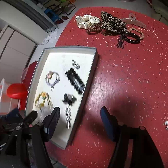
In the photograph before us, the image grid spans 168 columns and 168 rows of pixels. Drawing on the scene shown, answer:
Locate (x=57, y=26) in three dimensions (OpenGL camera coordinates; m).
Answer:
(-0.501, 1.147, -1.216)

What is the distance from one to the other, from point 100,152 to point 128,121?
0.120m

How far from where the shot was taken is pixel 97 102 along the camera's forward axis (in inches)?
7.73

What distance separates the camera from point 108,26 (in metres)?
0.194

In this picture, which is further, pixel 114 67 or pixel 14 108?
pixel 14 108

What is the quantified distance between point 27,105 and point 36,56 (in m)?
1.291

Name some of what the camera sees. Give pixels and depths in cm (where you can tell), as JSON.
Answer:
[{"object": "small black clip", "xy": [120, 43], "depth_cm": 20.3}, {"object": "brown coil tie", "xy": [94, 29]}, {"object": "silver clip", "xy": [68, 115], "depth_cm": 21.0}, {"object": "leopard scrunchie", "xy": [113, 25], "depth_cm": 19.1}, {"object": "black coil tie", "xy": [131, 37]}, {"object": "cream scrunchie", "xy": [87, 21], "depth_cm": 24.5}]

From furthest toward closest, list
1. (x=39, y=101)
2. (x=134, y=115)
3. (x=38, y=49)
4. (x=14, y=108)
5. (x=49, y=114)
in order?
(x=38, y=49) → (x=14, y=108) → (x=39, y=101) → (x=49, y=114) → (x=134, y=115)

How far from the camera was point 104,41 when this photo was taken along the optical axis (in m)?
0.223

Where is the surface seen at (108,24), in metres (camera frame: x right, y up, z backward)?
(0.082, 0.191, -0.192)

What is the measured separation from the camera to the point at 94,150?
0.168 meters

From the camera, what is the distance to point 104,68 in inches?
8.18

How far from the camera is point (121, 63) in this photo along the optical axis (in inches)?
7.70

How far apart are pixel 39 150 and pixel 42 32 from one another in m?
1.661

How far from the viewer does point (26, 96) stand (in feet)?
1.604

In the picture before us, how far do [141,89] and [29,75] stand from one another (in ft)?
2.925

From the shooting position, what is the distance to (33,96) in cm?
26.9

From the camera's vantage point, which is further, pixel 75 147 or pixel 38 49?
pixel 38 49
